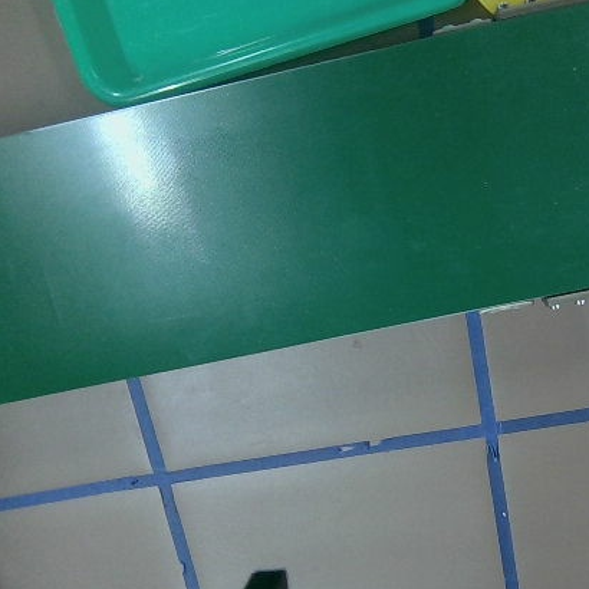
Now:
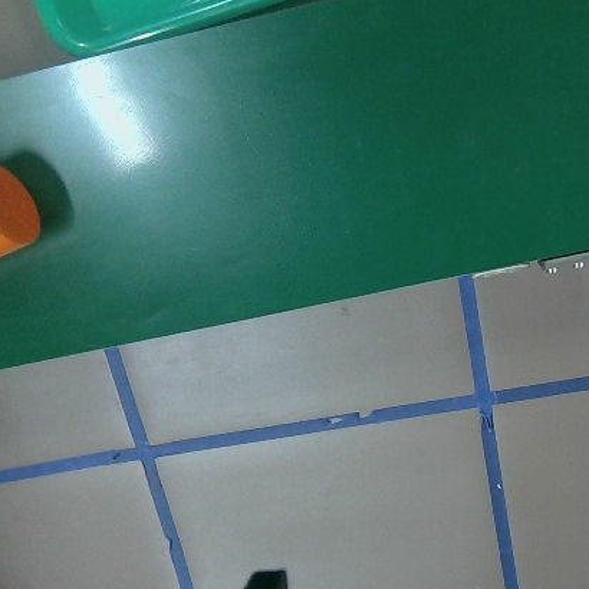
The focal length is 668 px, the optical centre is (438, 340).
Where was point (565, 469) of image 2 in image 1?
[568, 497]
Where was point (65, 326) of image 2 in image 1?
[92, 358]
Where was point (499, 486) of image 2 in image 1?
[504, 514]
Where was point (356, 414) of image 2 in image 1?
[367, 443]
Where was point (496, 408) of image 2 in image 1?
[501, 438]
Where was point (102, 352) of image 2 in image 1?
[124, 382]
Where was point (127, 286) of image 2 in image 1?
[152, 320]
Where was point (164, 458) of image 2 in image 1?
[181, 484]
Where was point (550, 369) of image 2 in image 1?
[554, 401]
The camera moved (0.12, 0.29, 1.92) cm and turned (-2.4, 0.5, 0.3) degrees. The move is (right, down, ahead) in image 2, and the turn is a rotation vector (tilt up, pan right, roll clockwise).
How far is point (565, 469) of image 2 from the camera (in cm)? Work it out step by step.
Same point in image 1: (568, 497)
Lens distortion: small
Corrected for the turn = (568, 497) rotated by (2.4, -0.5, -0.3) degrees = (562, 467)
Shift in x = 562 - 565 = -3 px, too small to triangulate
Depth by eye ≈ 48.0 cm
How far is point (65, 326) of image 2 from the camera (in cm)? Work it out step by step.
Same point in image 1: (92, 358)
Lens distortion: small
Corrected for the turn = (92, 358) rotated by (2.4, -0.5, -0.3) degrees = (85, 332)
Shift in x = 85 - 65 = 20 px
Pixels from centre = 85 - 438 = -353 px
Depth = (focal length · move right - pixels from centre · move ahead) / shift = (668 · 0.12 - (-353) · 1.92) / 20 = (80.16 - (-677.76)) / 20 = 757.92 / 20 = 37.9 cm
